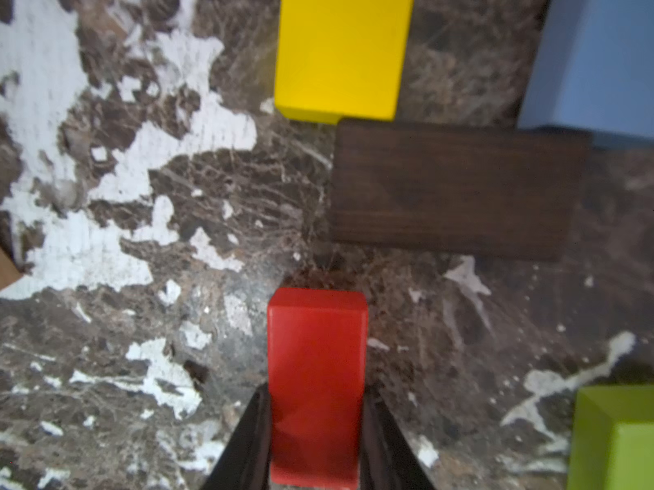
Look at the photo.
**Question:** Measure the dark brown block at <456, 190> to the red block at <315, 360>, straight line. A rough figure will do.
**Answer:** 6 centimetres

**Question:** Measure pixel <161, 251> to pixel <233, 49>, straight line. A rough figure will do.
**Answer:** 7 centimetres

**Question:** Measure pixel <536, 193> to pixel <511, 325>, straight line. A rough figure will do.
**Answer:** 4 centimetres

